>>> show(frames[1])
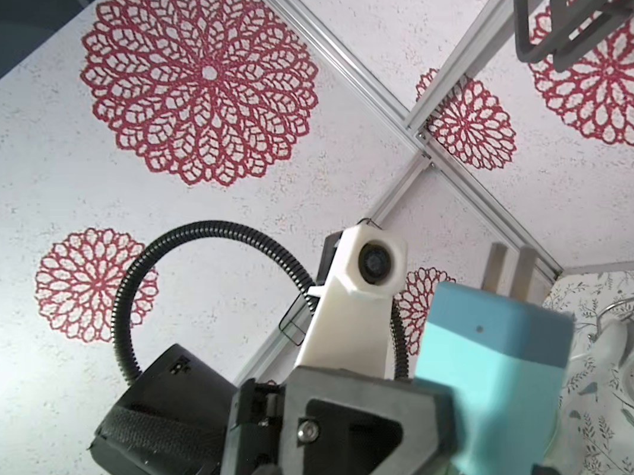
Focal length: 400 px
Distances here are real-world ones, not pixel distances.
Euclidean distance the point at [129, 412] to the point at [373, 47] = 0.669 m
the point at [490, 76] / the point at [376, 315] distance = 0.506 m
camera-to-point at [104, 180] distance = 0.758 m
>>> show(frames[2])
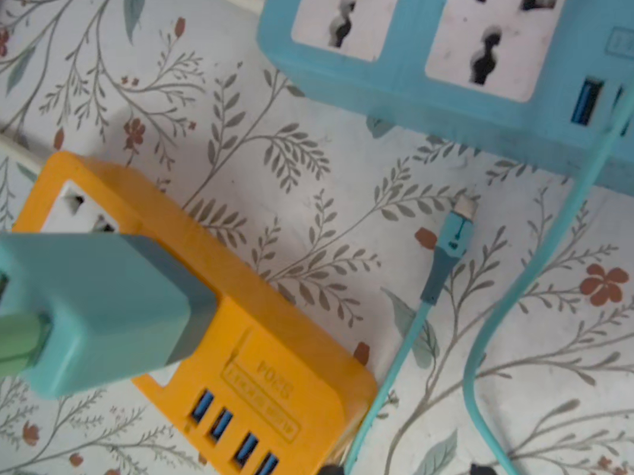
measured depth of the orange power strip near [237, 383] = 0.146 m
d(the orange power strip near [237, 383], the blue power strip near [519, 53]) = 0.136 m
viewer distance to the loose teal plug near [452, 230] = 0.138 m
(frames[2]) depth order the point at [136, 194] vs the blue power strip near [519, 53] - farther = the point at [136, 194]
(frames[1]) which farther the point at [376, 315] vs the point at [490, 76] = the point at [490, 76]
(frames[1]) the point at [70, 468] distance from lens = 0.703 m
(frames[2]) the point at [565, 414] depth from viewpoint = 0.121 m
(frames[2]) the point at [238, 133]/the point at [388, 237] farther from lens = the point at [238, 133]
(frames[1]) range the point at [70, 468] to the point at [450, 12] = 0.853 m
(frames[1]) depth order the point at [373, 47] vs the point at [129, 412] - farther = the point at [373, 47]
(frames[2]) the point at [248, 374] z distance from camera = 0.145 m
